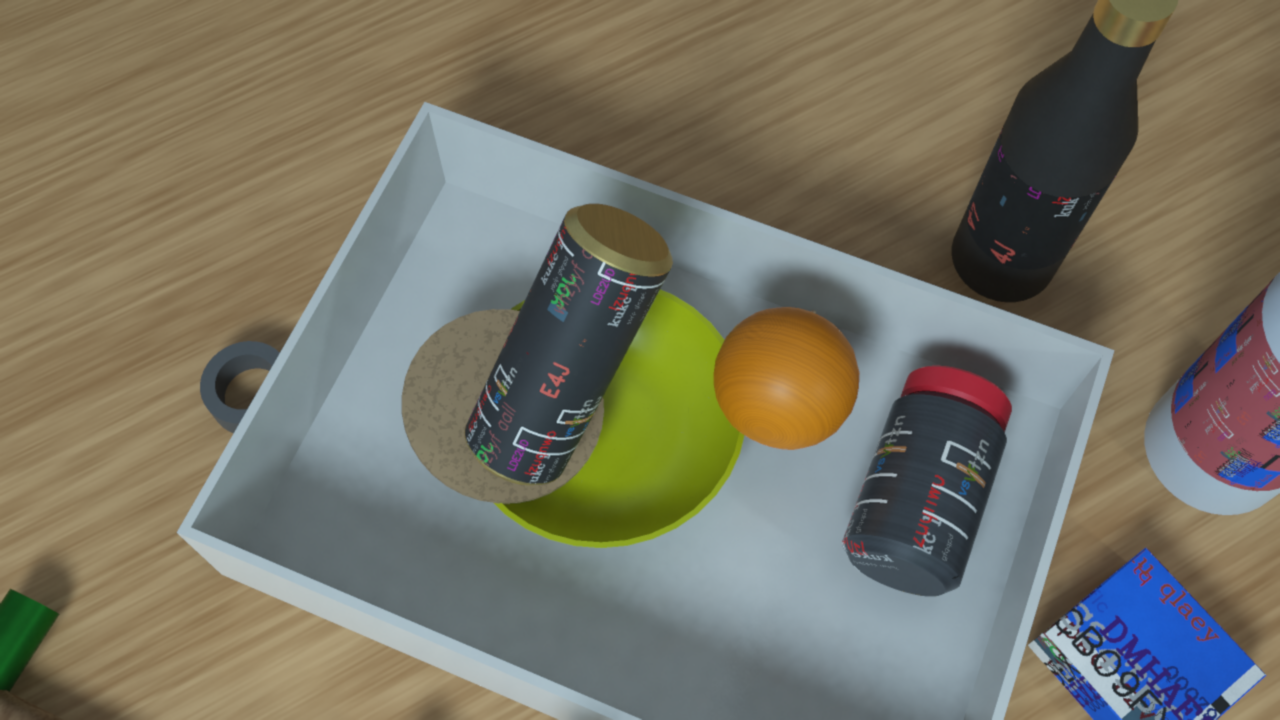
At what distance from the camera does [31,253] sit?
0.773 meters

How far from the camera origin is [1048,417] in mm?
731

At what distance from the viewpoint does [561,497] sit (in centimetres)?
70.5

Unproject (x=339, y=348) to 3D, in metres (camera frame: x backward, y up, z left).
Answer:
(-0.726, 0.006, 0.162)

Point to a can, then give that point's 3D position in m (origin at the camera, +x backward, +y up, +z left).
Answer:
(567,343), at (-0.603, 0.007, 0.032)

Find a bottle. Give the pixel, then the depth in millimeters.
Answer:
(1057, 154), 633 millimeters

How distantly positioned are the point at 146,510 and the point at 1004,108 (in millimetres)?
543

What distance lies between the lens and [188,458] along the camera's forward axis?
2.372ft

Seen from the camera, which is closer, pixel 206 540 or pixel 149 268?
pixel 206 540

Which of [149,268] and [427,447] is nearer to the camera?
[427,447]

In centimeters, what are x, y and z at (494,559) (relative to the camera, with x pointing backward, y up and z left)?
(-69.8, -10.3, 7.5)

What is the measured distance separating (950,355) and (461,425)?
26.5 cm

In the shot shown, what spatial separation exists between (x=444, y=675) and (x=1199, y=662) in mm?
369

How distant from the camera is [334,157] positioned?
80.0cm

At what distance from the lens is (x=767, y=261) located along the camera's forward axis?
720 mm

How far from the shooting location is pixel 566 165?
0.715 meters

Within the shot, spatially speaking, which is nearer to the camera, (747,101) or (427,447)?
(427,447)

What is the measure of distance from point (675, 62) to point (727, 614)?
1.126 feet

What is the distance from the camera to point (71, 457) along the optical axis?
28.46 inches
